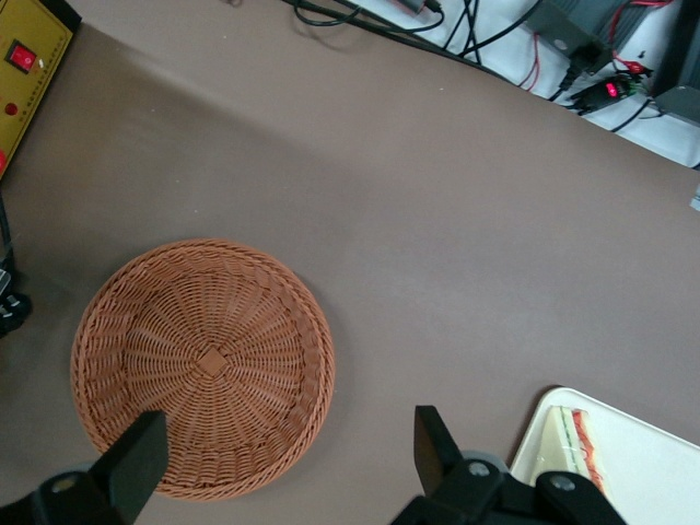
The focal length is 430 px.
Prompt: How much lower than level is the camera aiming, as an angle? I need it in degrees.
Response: 86 deg

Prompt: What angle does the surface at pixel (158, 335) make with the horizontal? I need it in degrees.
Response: 1 deg

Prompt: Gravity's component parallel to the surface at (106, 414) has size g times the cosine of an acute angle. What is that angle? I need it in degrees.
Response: 33 deg

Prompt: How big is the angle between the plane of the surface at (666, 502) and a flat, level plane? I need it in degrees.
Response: 0 deg

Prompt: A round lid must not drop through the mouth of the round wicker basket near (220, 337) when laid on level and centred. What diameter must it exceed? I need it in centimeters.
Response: 27.4 centimeters

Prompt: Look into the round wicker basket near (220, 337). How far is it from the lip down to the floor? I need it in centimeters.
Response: 4.3 centimeters

